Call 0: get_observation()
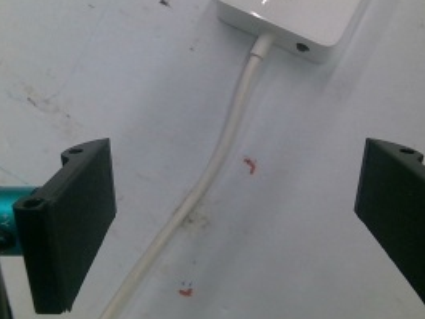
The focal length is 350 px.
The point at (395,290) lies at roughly 8.7 inches from the camera.
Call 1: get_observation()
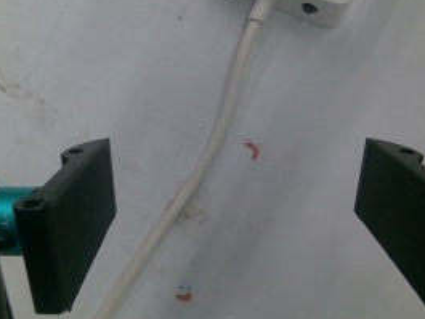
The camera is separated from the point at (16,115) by 9.0 inches.
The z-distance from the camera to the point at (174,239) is 8.3 inches.
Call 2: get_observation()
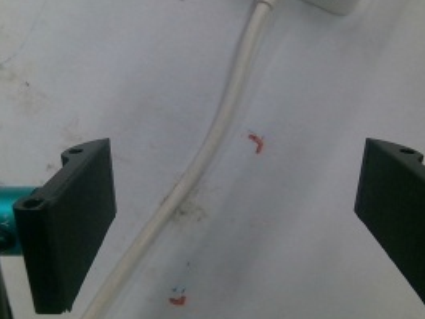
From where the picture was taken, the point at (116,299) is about 7.7 inches away.
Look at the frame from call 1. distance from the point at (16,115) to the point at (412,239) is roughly 9.2 inches
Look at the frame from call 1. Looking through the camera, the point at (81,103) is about 8.7 inches away.
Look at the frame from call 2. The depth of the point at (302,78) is 7.5 inches.
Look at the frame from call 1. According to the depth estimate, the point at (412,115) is 7.7 inches from the camera.
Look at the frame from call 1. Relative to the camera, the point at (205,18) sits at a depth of 8.4 inches.
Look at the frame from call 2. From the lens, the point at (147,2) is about 7.9 inches away.
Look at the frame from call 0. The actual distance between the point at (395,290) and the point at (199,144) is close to 6.2 inches.
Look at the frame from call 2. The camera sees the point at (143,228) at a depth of 7.7 inches.
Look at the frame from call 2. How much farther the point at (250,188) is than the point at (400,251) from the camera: 3.9 inches.
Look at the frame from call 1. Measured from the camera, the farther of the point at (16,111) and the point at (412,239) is the point at (16,111).
